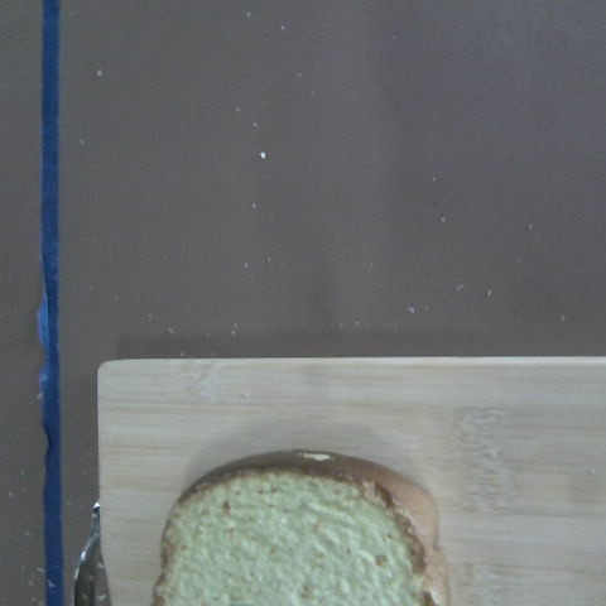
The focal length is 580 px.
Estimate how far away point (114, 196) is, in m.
0.269
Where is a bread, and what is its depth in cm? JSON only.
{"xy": [277, 529], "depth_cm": 21.5}
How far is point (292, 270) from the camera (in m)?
0.248
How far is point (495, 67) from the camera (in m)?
0.229
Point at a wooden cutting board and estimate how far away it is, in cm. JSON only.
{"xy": [591, 480], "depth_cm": 20.5}
